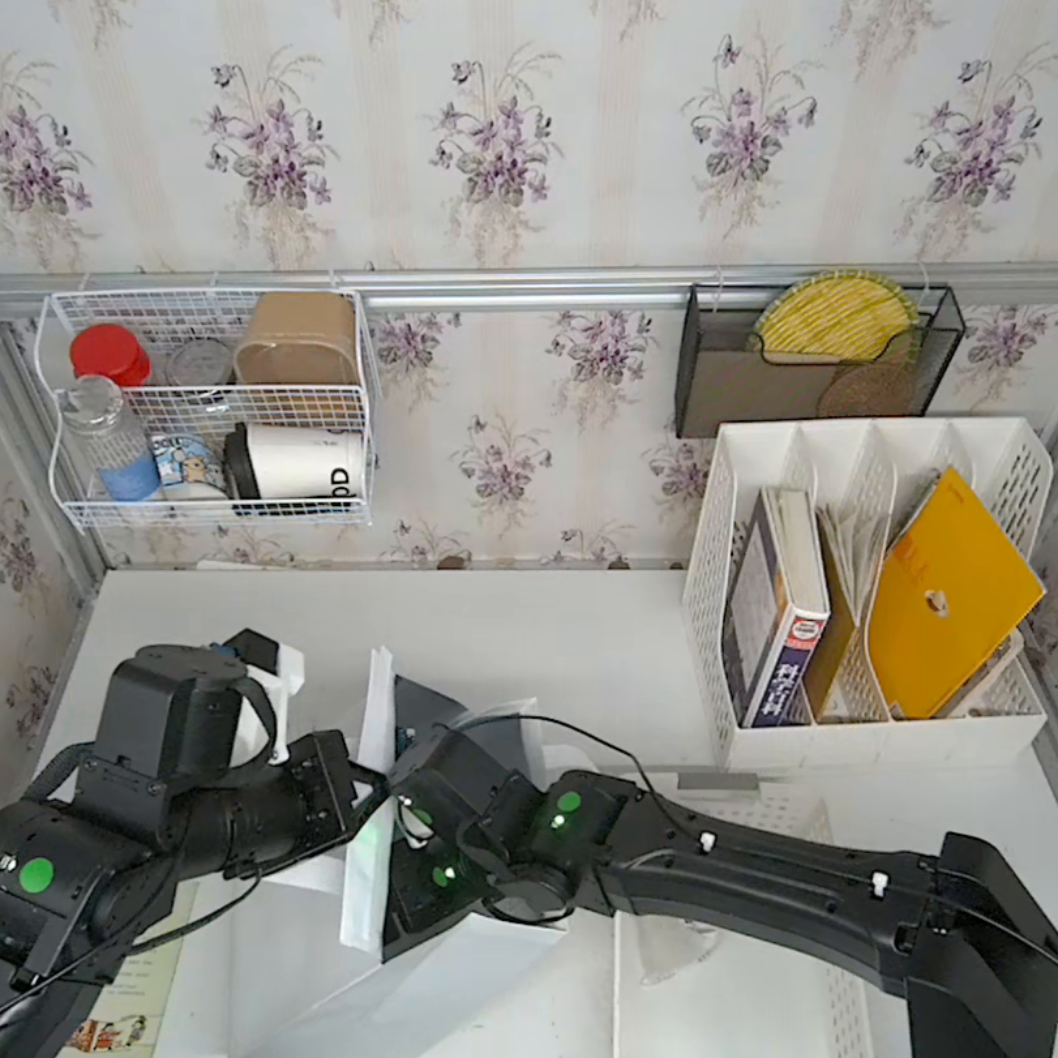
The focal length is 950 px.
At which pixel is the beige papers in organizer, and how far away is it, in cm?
(853, 531), 94.3 cm
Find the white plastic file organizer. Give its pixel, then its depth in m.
(861, 592), 0.887 m
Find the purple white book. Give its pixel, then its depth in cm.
(770, 633), 89.9 cm
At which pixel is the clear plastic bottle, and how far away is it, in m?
(110, 454), 0.928 m
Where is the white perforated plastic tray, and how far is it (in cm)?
(719, 1020), 85.7 cm
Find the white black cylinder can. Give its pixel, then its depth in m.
(258, 462), 0.930 m
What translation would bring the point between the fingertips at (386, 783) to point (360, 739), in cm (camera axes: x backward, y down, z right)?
-0.3, -3.1, -1.9
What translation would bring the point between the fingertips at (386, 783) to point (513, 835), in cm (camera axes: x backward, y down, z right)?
4.2, 2.8, 8.8
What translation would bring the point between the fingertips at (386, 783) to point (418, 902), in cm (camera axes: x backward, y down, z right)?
-4.0, 9.3, 1.8
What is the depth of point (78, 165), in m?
0.890
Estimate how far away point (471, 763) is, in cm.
62.0
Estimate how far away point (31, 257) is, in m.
0.954
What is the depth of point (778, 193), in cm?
92.7
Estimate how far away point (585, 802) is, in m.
0.597
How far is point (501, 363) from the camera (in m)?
1.063
